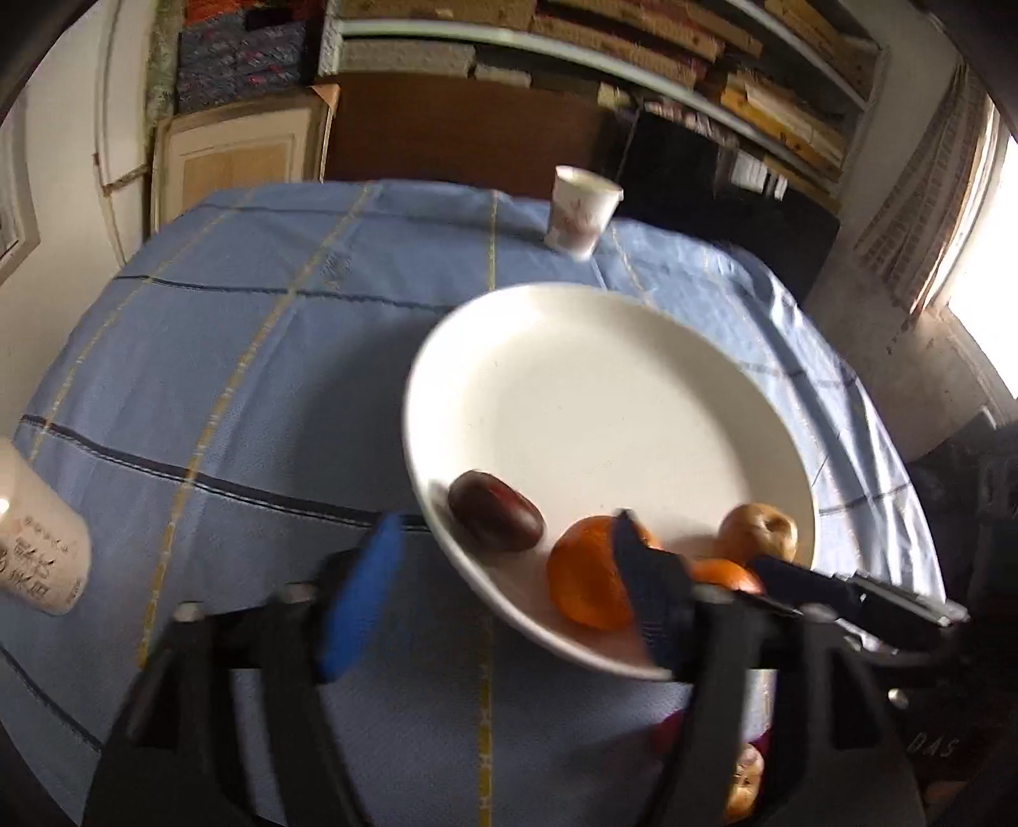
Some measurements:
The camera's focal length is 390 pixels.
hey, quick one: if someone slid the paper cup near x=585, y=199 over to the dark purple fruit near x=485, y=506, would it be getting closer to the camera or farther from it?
closer

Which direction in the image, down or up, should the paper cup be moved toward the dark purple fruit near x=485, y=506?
down

